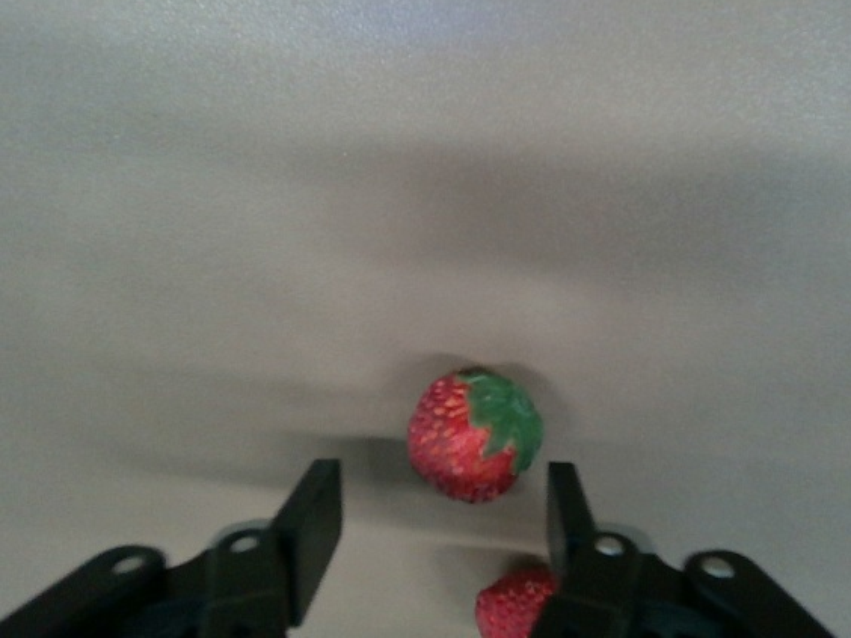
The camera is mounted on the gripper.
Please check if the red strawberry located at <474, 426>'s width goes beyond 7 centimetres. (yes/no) no
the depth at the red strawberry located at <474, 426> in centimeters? I'd estimate 14.3 centimetres.
